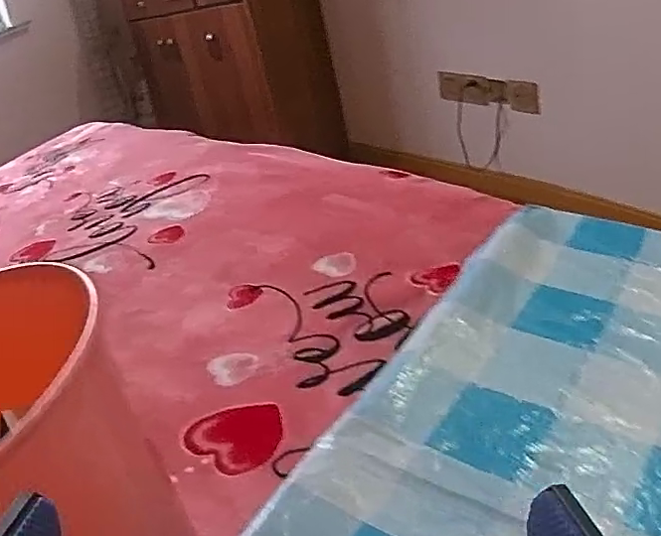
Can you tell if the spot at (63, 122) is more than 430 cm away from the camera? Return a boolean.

False

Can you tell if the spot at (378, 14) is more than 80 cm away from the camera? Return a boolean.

True

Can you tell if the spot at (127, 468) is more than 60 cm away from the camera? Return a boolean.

False

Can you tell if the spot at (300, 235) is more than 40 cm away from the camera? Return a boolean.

True

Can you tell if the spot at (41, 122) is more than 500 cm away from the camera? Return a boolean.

False

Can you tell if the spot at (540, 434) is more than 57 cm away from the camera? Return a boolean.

False

